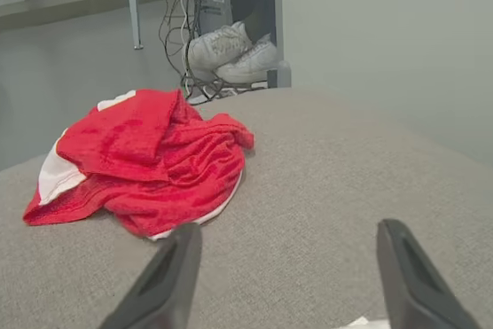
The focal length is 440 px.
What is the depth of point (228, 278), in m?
0.292
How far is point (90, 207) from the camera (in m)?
0.350
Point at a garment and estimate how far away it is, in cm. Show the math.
Pixel: (144, 162)
Edge pixels: (50, 152), (242, 173)
Size in pixels = √((242 − 50)² + (173 − 152)²) = 193 px
Actual size ≈ 16.8 cm
Depth = focal length × actual size ÷ size in pixels = 440 × 16.8 ÷ 193 = 38.3 cm
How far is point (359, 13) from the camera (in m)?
0.772
